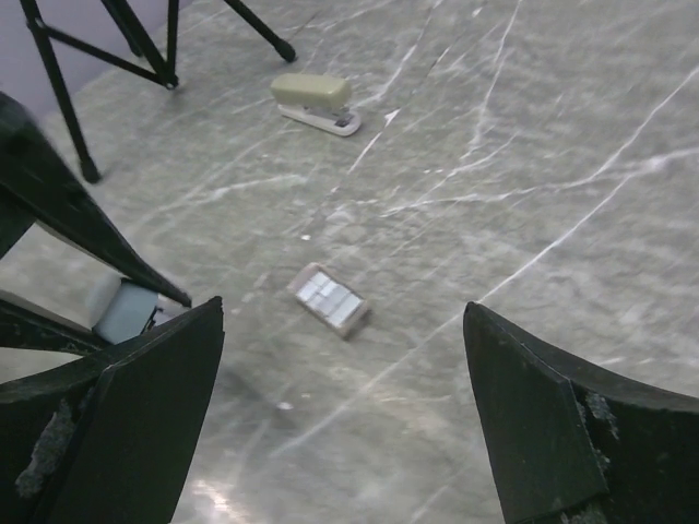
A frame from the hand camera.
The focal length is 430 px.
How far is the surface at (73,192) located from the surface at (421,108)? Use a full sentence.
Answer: In the real scene, the surface at (73,192) and the surface at (421,108) are separated by 347 mm, point to point.
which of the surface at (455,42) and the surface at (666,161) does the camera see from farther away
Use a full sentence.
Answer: Of the surface at (455,42) and the surface at (666,161), the one farther from the camera is the surface at (455,42).
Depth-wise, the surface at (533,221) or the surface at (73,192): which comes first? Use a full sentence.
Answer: Between the surface at (533,221) and the surface at (73,192), the one more in the foreground is the surface at (73,192).
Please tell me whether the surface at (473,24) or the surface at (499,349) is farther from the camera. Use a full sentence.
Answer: Of the two, the surface at (473,24) and the surface at (499,349), the farther is the surface at (473,24).
